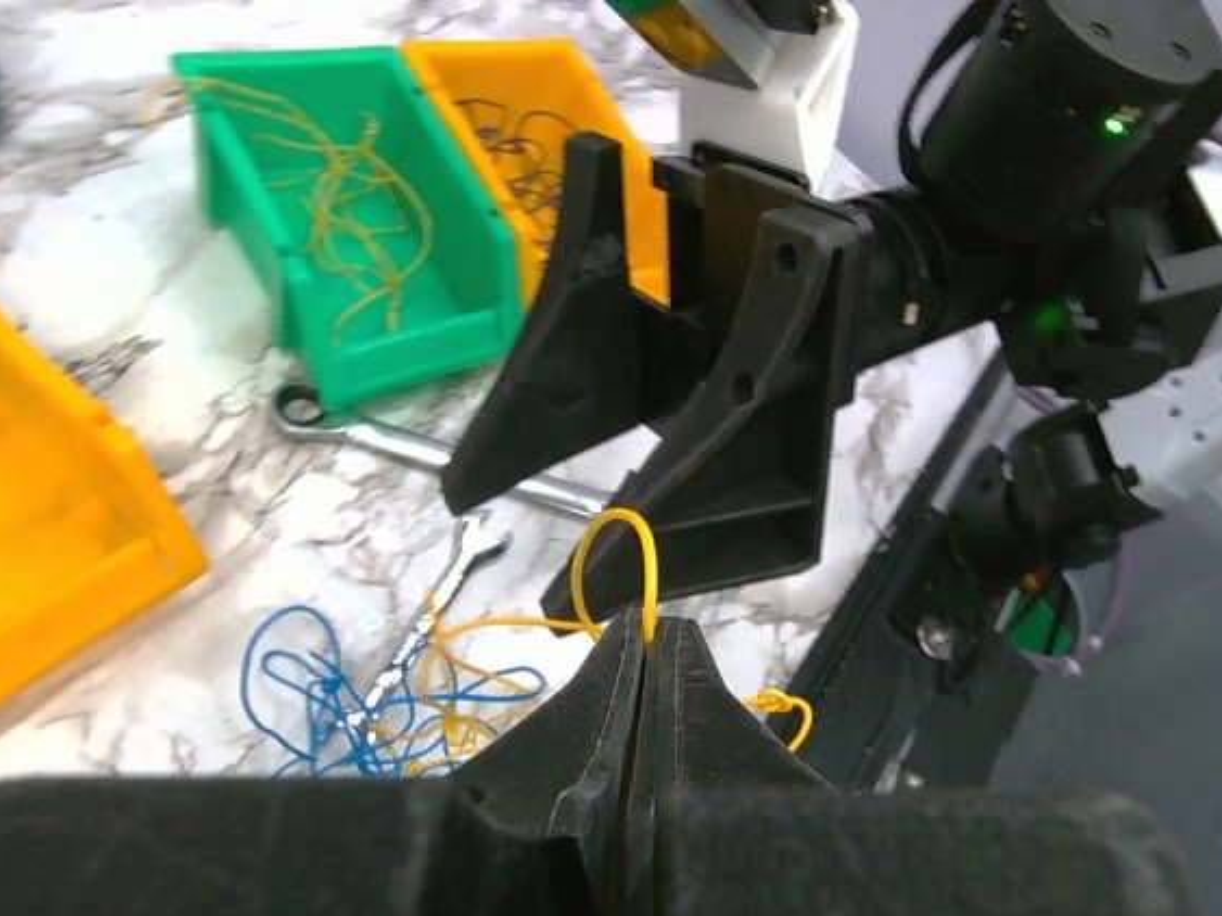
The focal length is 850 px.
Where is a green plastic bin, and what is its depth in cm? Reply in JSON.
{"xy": [391, 352], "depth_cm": 44.2}
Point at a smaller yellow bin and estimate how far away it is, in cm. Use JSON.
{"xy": [511, 98], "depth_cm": 54.0}
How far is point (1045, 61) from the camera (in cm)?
21.7
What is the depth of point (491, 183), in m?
0.465
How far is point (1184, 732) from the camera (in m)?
0.621
